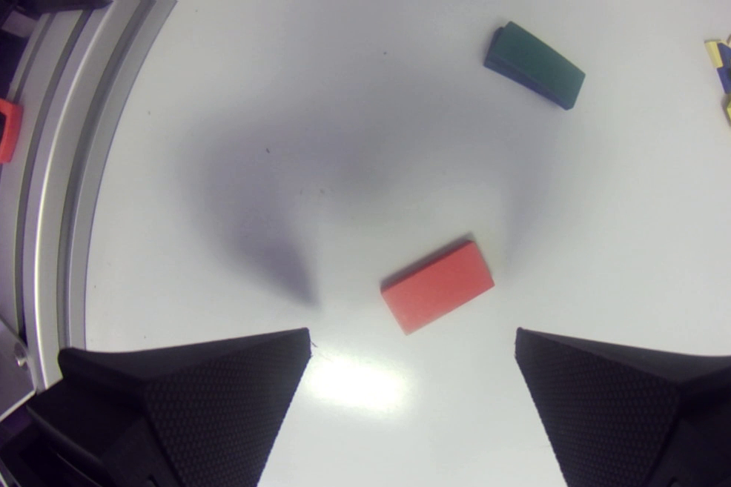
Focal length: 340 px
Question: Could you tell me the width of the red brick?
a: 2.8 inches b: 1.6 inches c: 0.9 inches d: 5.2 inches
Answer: c

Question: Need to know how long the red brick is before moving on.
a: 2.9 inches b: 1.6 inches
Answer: b

